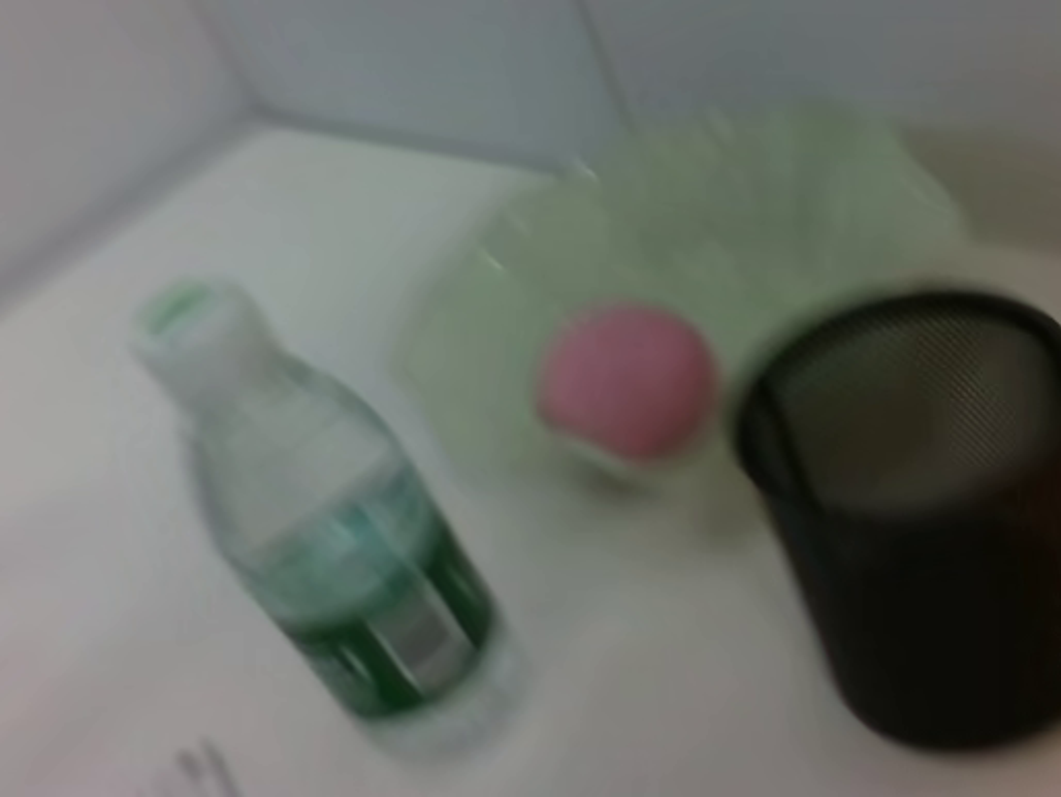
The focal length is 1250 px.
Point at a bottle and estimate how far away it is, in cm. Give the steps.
Location: (333, 550)
Opposite edges: (218, 550), (393, 433)
Apparent span = √((393 − 218)² + (550 − 433)²) = 211 px
Actual span ≈ 5.8 cm
Distance from the camera = focal length × actual span / apparent span = 1250 × 5.8 / 211 = 34.4 cm
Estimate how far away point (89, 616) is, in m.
0.539
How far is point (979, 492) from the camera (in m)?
0.275
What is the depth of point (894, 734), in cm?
34.2
